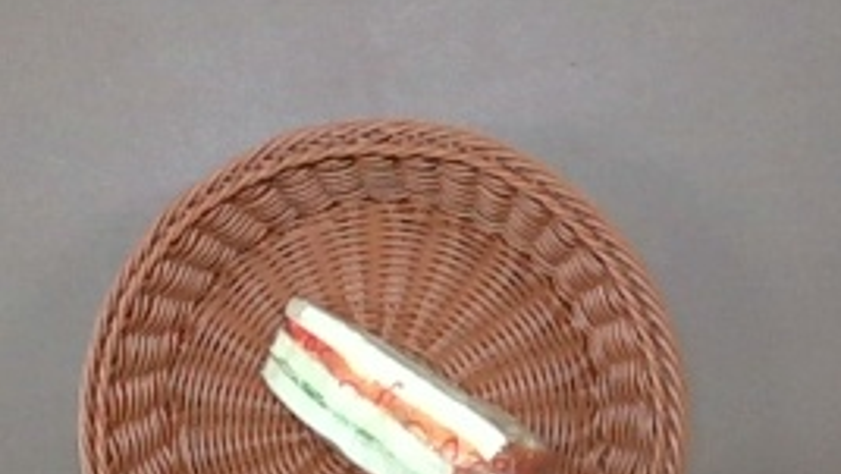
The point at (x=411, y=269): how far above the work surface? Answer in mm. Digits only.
15

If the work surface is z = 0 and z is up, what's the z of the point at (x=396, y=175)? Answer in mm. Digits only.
34

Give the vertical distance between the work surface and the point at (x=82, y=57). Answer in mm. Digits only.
0

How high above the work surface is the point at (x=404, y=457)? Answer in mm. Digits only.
102

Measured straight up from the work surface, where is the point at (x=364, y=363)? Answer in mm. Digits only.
76

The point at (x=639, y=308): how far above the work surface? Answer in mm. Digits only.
54

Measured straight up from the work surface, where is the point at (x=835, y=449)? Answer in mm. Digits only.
0

